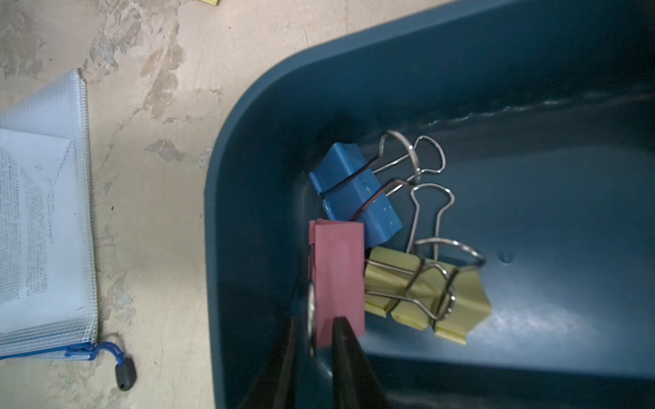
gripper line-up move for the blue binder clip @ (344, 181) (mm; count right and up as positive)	+13, +45
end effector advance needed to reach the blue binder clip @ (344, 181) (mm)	39
